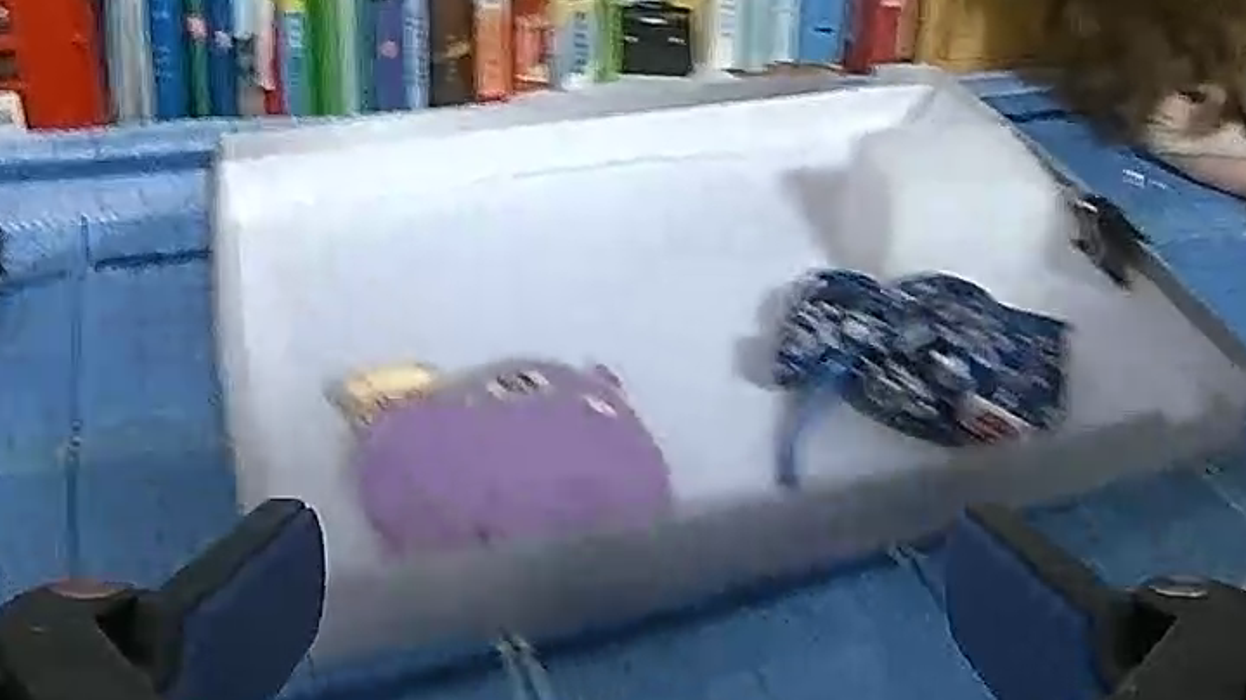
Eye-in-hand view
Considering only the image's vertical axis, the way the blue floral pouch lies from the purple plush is up.
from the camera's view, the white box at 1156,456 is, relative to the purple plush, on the right.
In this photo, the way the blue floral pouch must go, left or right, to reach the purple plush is left.
